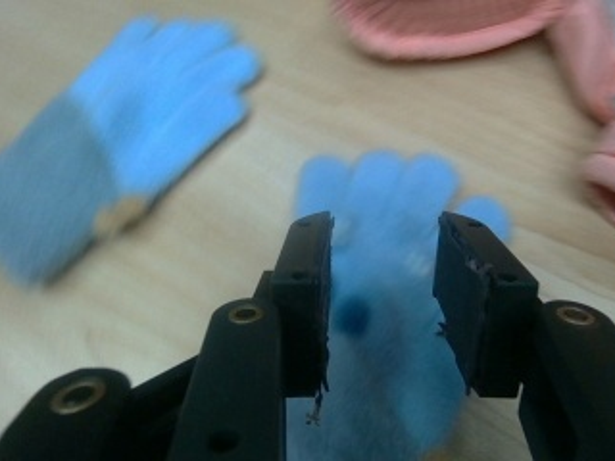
3D distance between the spot at (316,329) and the blue glove at (118,125) (inches): 5.4
the spot at (564,35)–the spot at (500,408) distance (inches): 5.8
the spot at (75,275) / the spot at (316,223) distance (inches): 4.2
spatial distance the spot at (179,394) to the spot at (542,198) (inches): 5.6
